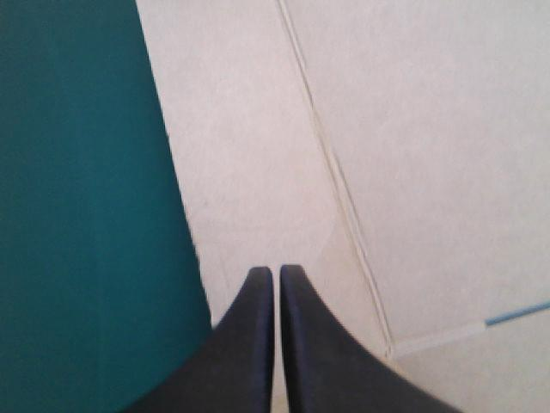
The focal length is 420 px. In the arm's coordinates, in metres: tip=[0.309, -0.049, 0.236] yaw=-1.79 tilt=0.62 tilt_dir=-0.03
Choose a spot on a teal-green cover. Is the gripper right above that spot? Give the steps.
Teal-green cover: pixel (77, 215)
Spot straight below the gripper: (310, 292)
Offset right in the image ≈ -0.170 m
Offset up in the image ≈ 0.060 m
Image right, in the arm's axes = (cos(yaw), sin(yaw)) = (cos(-1.79), sin(-1.79)) = (-0.217, -0.976)
Image up, in the arm's axes = (-sin(yaw), cos(yaw)) = (0.976, -0.217)
Move = offset right × image right + offset up × image up = -0.170 × (-0.217, -0.976) + 0.060 × (0.976, -0.217) = (0.095, 0.153) m
Target = tip + move = (0.309, -0.049) + (0.095, 0.153) = (0.404, 0.104) m
Distance to move = √(0.095² + 0.153²) = 0.180 m
Lined up (within 0.02 m)? 0.180 ≥ 0.02, so no
